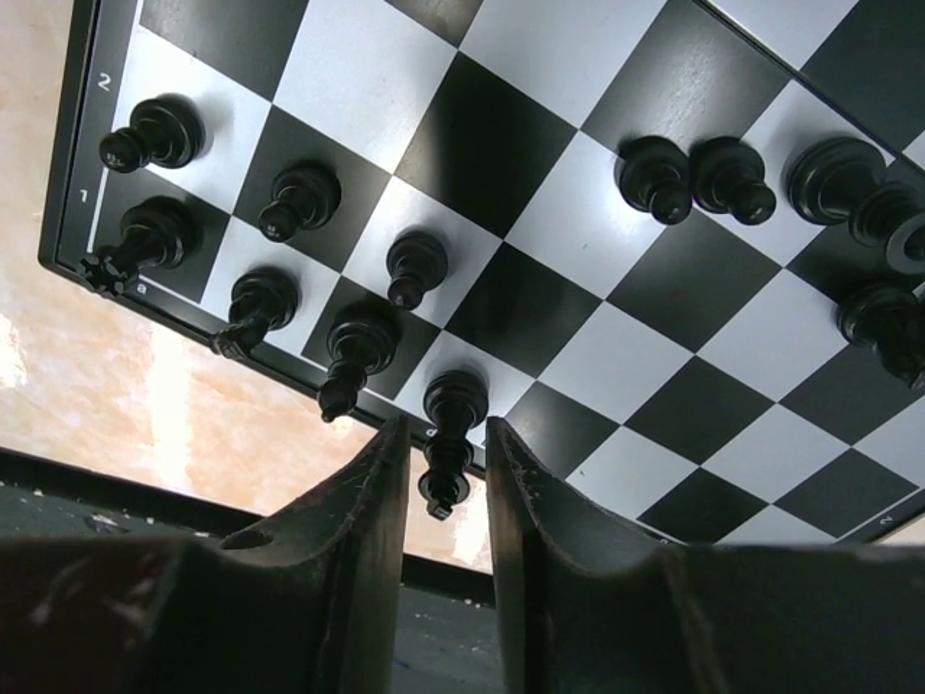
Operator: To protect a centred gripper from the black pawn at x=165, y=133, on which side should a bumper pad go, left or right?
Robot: Left
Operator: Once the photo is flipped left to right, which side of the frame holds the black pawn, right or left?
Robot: Right
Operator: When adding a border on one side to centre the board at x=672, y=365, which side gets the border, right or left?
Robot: Right
